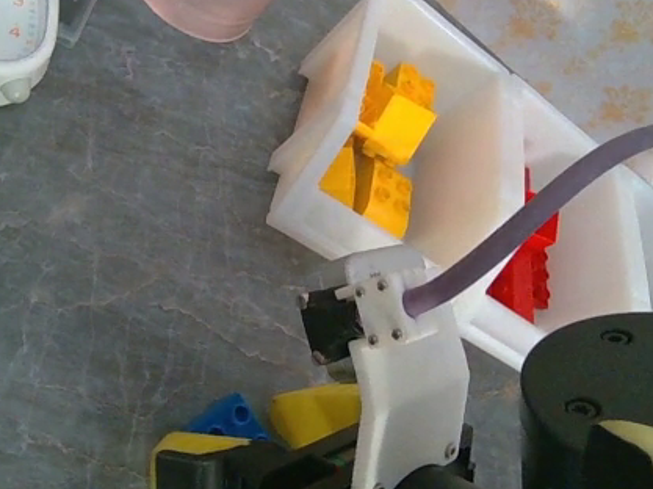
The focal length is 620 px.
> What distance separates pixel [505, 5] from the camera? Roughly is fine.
Estimated at 24 inches.
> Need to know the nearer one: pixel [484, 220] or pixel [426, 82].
I'd say pixel [484, 220].
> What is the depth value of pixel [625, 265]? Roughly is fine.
It's 17 inches away.
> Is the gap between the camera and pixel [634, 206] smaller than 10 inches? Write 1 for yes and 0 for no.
0
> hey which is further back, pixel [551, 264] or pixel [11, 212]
Pixel [551, 264], it's more distant.
